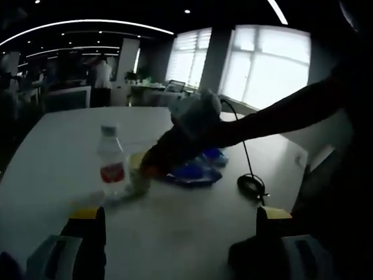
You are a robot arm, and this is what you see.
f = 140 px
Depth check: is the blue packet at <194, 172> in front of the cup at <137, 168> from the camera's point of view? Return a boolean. false
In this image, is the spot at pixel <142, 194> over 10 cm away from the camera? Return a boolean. true
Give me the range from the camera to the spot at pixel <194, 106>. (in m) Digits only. 0.223
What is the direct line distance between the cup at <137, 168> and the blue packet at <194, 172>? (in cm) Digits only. 19.7
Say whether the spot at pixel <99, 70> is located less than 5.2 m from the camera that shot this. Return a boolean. true
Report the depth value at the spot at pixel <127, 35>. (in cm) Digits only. 371.9
